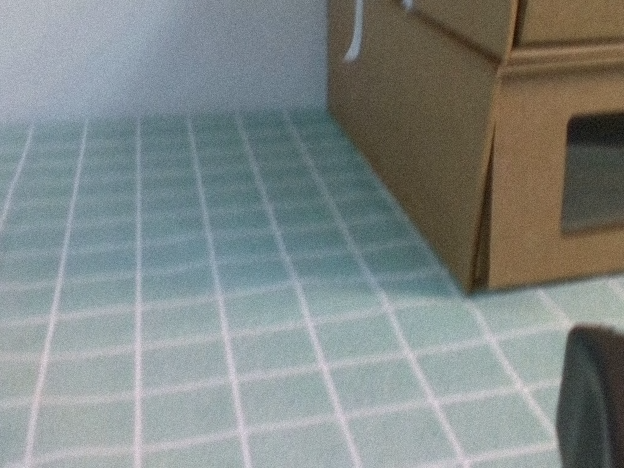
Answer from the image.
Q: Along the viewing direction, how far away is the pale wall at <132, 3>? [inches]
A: Close to 24.8 inches.
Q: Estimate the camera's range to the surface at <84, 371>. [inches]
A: About 15.0 inches.
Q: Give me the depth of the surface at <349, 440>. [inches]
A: 13.4 inches, roughly.
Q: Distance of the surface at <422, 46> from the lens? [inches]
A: That's 18.1 inches.
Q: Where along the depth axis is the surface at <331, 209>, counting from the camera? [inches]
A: Estimated at 20.9 inches.
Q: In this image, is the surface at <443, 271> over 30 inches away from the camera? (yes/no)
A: No
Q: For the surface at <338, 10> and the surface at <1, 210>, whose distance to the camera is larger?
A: The farther one is the surface at <338, 10>.
